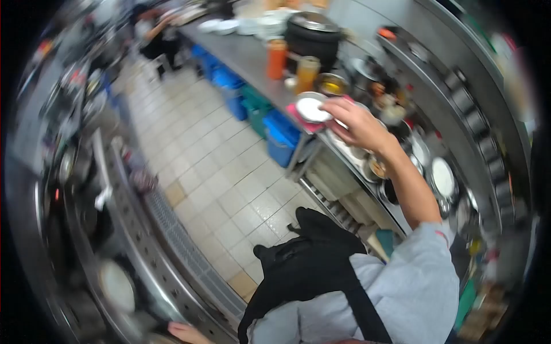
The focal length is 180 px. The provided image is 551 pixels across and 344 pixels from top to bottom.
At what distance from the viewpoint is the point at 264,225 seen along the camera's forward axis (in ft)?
5.248

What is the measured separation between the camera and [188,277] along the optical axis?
51.45 inches

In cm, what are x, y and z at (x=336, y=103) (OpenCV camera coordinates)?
(12.3, -13.9, 33.1)

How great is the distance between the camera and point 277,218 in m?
1.627

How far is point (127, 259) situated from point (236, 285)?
1059mm

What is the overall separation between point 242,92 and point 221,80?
0.262 meters

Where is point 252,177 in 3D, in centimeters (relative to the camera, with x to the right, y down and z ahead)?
(-23.3, 6.6, 169.4)

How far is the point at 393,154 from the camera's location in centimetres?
30.3

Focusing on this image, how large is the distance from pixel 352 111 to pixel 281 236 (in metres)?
1.455

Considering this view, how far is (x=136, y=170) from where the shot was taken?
1.516 m

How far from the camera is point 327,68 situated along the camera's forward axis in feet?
2.963

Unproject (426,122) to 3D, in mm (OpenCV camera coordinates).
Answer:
(944, -310, 788)

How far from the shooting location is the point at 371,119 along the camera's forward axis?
1.023 feet

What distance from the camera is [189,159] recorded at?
71.48 inches

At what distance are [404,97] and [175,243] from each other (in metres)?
2.238

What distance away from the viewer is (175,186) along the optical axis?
167.4cm

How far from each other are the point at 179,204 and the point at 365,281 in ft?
6.086
